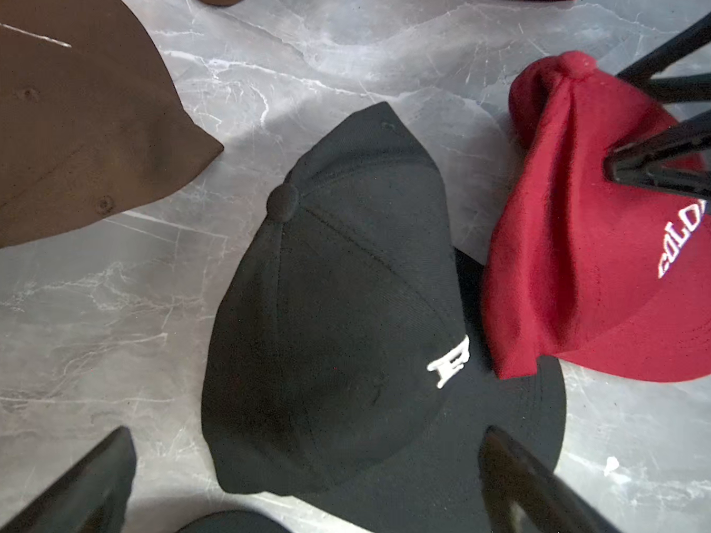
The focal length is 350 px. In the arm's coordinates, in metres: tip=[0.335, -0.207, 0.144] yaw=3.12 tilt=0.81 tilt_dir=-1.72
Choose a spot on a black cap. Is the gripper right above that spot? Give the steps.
Black cap: at (351, 408)
Going straight down, the gripper lands at: (296, 423)
Offset right in the image: about 0.022 m
Offset up in the image: about 0.004 m
Image right, in the arm's axes = (cos(yaw), sin(yaw)) = (cos(3.12), sin(3.12)) = (-1.000, 0.022)
Image up, in the arm's axes = (-sin(yaw), cos(yaw)) = (-0.022, -1.000)
Move = offset right * image right + offset up * image up = 0.022 * (-1.000, 0.022) + 0.004 * (-0.022, -1.000) = (-0.022, -0.004) m
Target = tip + move = (0.335, -0.207) + (-0.022, -0.004) = (0.313, -0.211) m
Distance to move = sqrt((-0.022)^2 + (-0.004)^2) = 0.022 m
Lined up (within 0.02 m)? 0.022 >= 0.02, so no
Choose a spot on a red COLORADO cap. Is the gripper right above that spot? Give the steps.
Red COLORADO cap: at (625, 285)
Going straight down, the gripper lands at: (296, 423)
Offset right in the image: about 0.183 m
Offset up in the image: about 0.059 m
Image right, in the arm's axes = (cos(yaw), sin(yaw)) = (cos(3.12), sin(3.12)) = (-1.000, 0.022)
Image up, in the arm's axes = (-sin(yaw), cos(yaw)) = (-0.022, -1.000)
Move = offset right * image right + offset up * image up = 0.183 * (-1.000, 0.022) + 0.059 * (-0.022, -1.000) = (-0.184, -0.055) m
Target = tip + move = (0.335, -0.207) + (-0.184, -0.055) = (0.151, -0.262) m
Distance to move = sqrt((-0.184)^2 + (-0.055)^2) = 0.192 m
Lined up (within 0.02 m)? 0.192 >= 0.02, so no
